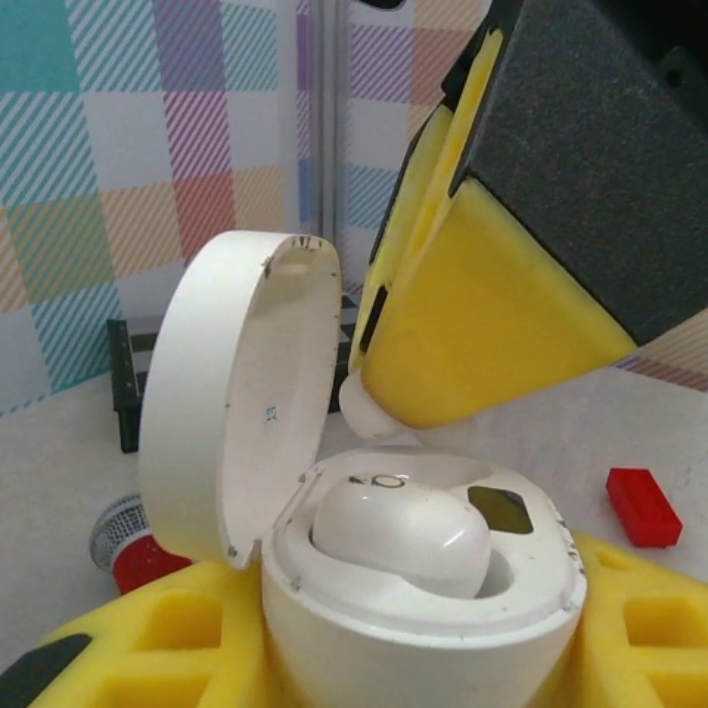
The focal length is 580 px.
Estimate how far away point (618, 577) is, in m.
0.070
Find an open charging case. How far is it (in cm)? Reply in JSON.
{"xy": [428, 621], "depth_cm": 5.3}
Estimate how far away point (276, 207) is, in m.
0.782
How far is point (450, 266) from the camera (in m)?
0.079
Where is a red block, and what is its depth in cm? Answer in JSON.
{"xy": [645, 506], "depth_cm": 41.7}
